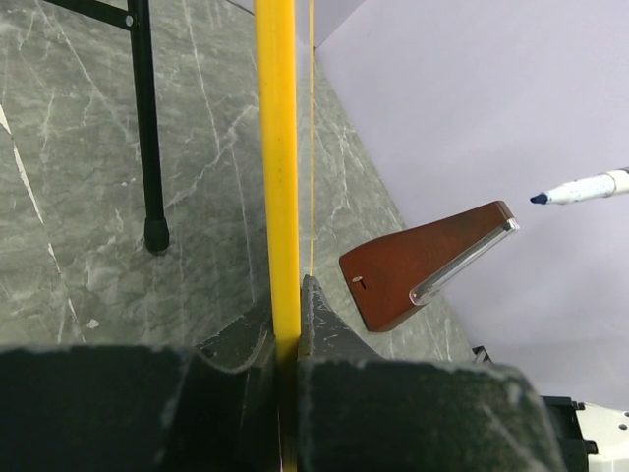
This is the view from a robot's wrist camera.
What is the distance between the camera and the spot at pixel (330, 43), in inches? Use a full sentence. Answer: The spot at pixel (330, 43) lies at roughly 32 in from the camera.
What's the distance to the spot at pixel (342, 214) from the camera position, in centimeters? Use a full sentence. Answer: The spot at pixel (342, 214) is at a depth of 57 cm.
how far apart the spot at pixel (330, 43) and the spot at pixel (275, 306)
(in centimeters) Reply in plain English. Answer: Straight-line distance, the spot at pixel (330, 43) to the spot at pixel (275, 306): 86 cm.
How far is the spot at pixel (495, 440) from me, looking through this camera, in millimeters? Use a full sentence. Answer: Looking through the camera, the spot at pixel (495, 440) is about 30 mm away.
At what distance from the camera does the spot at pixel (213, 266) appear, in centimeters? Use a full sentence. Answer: The spot at pixel (213, 266) appears at a camera distance of 34 cm.
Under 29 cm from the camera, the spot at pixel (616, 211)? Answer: no
